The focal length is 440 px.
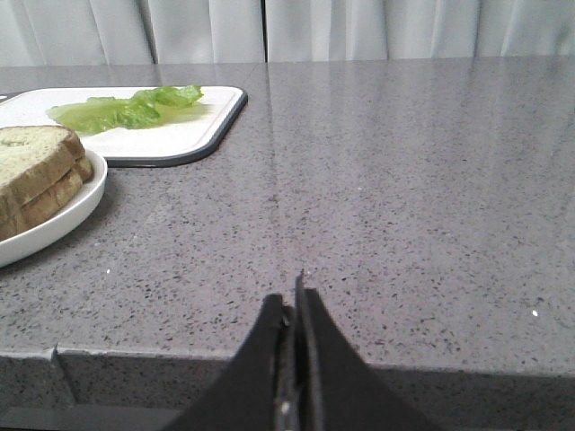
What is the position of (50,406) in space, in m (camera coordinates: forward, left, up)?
(0.216, 0.113, -0.097)

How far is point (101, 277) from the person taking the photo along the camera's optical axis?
9.97 inches

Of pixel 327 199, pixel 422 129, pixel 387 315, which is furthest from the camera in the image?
pixel 422 129

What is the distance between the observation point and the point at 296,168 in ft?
1.221

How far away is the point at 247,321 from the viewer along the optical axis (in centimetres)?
21.7

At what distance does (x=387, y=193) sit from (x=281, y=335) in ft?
0.823

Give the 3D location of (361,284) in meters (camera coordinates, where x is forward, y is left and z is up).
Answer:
(0.238, -0.041, -0.042)

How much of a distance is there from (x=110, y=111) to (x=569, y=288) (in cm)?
42.7

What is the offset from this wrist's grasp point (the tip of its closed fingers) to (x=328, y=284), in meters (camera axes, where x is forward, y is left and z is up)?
(0.122, -0.021, -0.011)

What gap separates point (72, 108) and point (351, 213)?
0.304 metres

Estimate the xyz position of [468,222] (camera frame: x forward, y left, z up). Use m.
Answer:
(0.288, -0.119, -0.011)

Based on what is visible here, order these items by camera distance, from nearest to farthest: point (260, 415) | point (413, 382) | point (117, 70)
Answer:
point (260, 415)
point (413, 382)
point (117, 70)

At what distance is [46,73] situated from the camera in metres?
0.747

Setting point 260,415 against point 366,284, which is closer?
point 260,415

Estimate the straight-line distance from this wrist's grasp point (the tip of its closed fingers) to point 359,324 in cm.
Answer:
10.4

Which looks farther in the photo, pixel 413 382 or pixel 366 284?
pixel 366 284

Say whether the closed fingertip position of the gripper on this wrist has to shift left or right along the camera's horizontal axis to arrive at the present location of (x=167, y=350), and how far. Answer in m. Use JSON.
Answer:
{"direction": "left", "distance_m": 0.056}

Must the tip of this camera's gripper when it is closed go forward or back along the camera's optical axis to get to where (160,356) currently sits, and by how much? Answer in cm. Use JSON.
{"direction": "forward", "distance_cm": 8.5}

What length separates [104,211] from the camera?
32.1 cm

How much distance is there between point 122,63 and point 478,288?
2.403 ft

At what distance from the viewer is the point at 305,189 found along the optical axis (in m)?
0.338

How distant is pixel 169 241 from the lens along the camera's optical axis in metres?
0.282

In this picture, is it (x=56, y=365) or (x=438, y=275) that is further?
(x=438, y=275)

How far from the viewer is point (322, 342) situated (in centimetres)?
8.6

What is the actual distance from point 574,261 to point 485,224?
0.052 metres

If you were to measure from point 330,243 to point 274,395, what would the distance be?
8.05 inches

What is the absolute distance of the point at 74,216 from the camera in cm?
29.1
